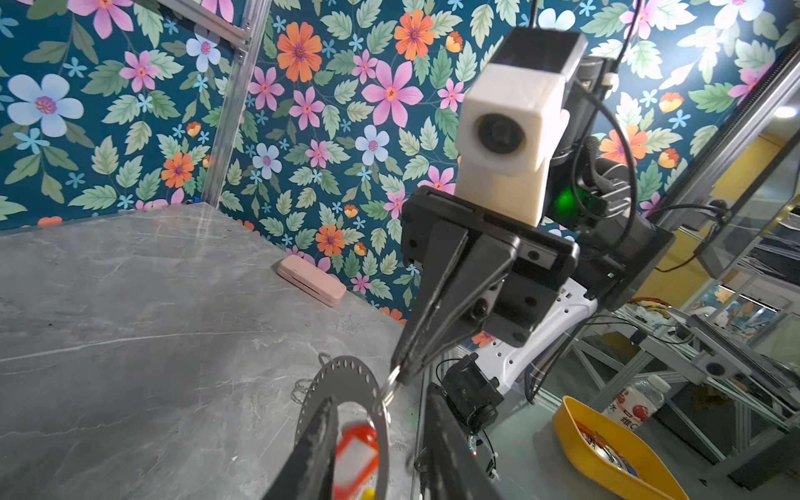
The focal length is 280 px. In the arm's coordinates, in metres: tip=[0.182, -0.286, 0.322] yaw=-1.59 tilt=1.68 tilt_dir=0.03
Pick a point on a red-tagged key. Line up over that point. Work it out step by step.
Red-tagged key: pixel (354, 454)
Spot straight below the gripper: below the image
Gap right in the image ~ -0.002 m
Gap up in the image ~ -0.001 m
Image right, in the arm's axes = (cos(yaw), sin(yaw)) = (cos(-1.59), sin(-1.59)) = (-0.019, -1.000)
Image up, in the arm's axes = (-sin(yaw), cos(yaw)) = (1.000, -0.019)
Move = gap right * image right + gap up * image up = -0.002 * (-0.019, -1.000) + (-0.001) * (1.000, -0.019) = (-0.001, 0.002) m
New position = tip + move = (0.182, -0.286) + (-0.001, 0.002) = (0.181, -0.284) m
Length of the move = sqrt((-0.001)**2 + 0.002**2) = 0.002 m
Lined up to begin with (within 0.02 m)? 0.002 < 0.02, so yes
